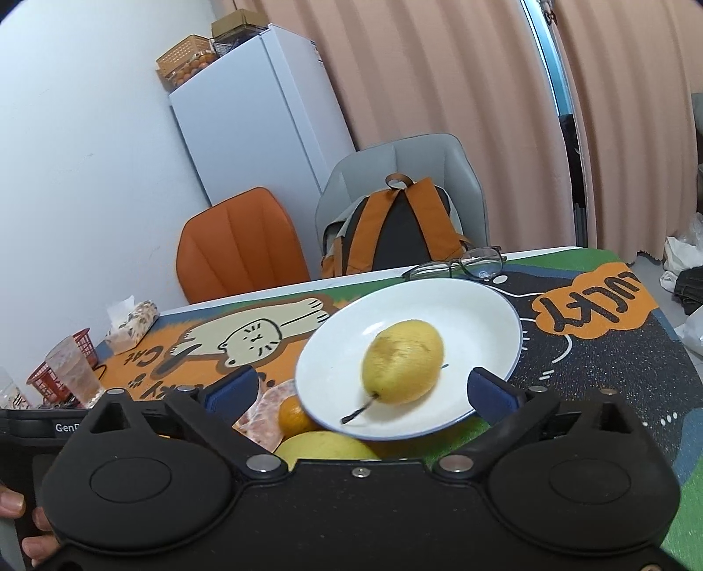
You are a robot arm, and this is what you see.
Compared with the spot at [298, 144], is the spot at [517, 125] closer to the camera? No
Find the depth of the spot at [251, 164]. Report lengths in centimeters. 109.2 cm
What is the distance between the camera and the spot at [596, 106]? Report lengths in centimeters. 98.6 cm
Does the spot at [593, 457] lie farther from the camera than the spot at [264, 371]? No
How far does the spot at [577, 167] lie from the point of view of this shot? Report lengths in centimeters. 125.9 cm
Any idea how far the spot at [517, 125] is from the spot at [298, 144]? Report lengths in centimeters. 93.8 cm
The spot at [577, 167] from the spot at [264, 371], distance? Report lengths in centimeters. 162.0 cm
Using depth, how far is the spot at [596, 106] from the spot at [251, 164]? Report lengths in centimeters. 147.5 cm
